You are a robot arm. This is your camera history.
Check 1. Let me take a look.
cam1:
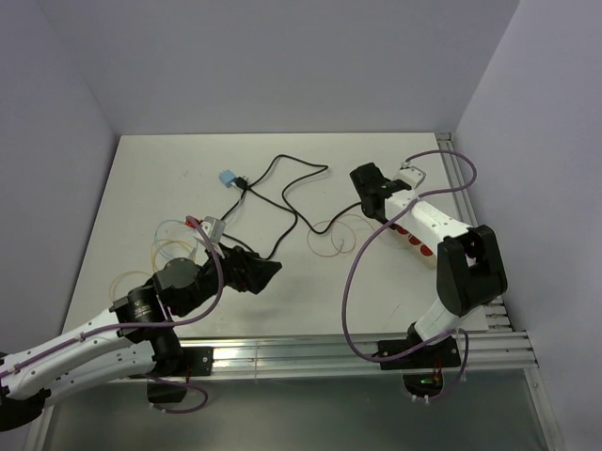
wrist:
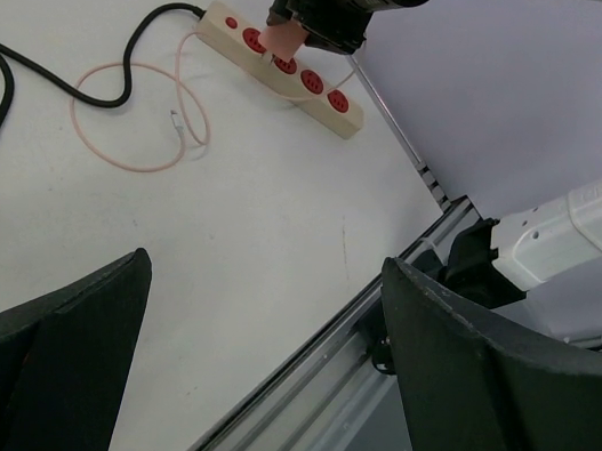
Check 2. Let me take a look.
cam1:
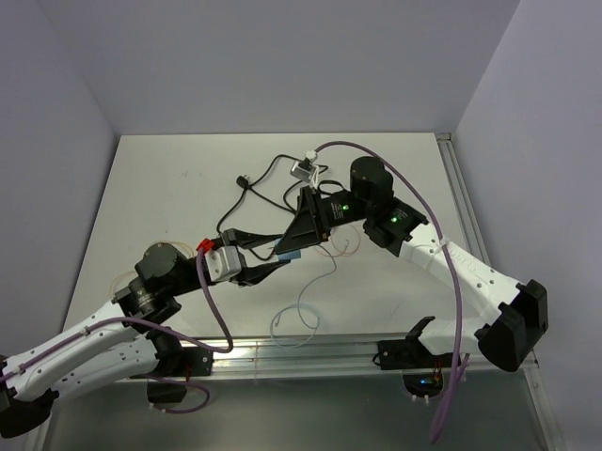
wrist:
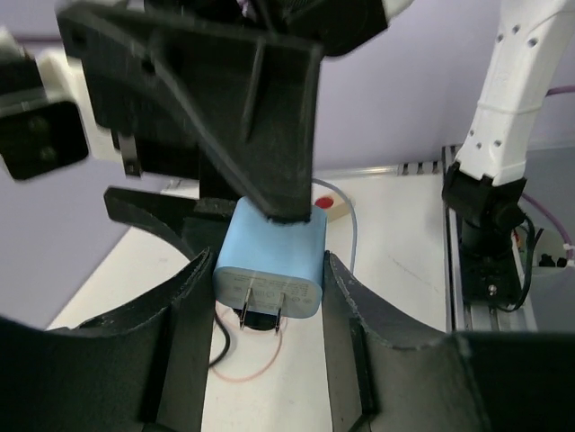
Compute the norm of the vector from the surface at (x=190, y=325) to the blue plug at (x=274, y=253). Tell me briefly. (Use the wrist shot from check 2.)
It's about 5 cm.
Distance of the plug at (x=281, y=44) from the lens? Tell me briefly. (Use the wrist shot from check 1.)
49 cm or so.
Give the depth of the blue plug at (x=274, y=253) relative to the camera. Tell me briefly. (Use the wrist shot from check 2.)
Estimated at 13 cm.
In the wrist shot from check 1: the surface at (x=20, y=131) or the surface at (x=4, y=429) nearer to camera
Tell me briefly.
That's the surface at (x=4, y=429).
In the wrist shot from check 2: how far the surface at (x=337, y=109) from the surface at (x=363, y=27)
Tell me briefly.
approx 53 cm
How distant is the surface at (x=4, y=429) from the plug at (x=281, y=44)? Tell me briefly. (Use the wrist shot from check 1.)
Best guess: 49 cm.
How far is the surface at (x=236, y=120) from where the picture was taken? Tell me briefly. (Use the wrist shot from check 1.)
Looks like 51 cm.
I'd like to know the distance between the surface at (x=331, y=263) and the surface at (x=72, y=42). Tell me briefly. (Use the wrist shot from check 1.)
Approximately 35 cm.
